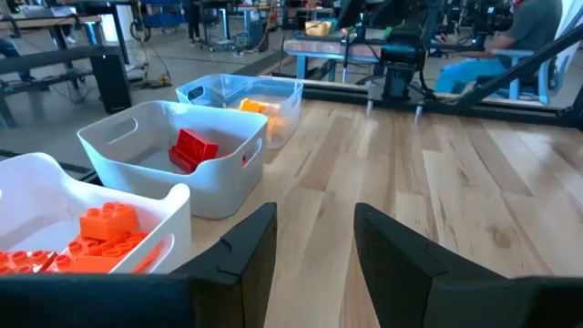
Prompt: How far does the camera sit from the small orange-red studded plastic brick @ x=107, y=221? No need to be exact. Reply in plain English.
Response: 248mm from the camera.

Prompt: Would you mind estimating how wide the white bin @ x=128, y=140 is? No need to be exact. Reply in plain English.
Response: Somewhere near 199mm.

